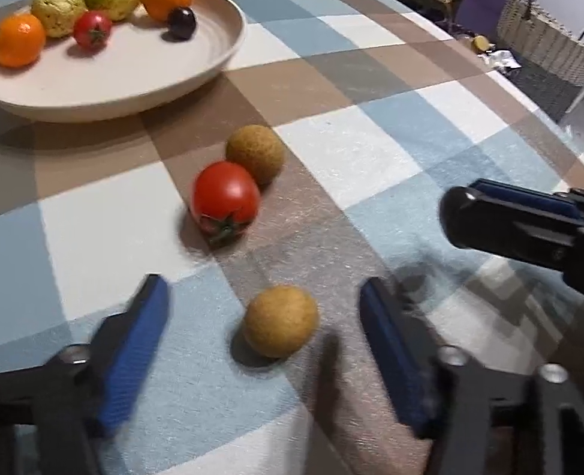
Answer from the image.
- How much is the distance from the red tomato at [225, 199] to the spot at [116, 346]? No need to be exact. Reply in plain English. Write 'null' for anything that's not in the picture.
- That's roughly 0.10 m.
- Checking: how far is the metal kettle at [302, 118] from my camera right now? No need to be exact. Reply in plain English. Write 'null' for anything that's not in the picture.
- null
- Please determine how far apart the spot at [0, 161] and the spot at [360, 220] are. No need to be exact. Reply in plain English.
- Straight line: 0.23 m.
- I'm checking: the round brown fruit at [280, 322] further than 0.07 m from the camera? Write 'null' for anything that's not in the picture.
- yep
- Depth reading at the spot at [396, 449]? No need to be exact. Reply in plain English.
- Estimated at 0.14 m.
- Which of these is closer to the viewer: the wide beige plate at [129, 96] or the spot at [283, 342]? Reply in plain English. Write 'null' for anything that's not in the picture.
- The spot at [283, 342] is in front.
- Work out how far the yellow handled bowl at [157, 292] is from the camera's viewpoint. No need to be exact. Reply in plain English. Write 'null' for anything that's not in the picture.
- null
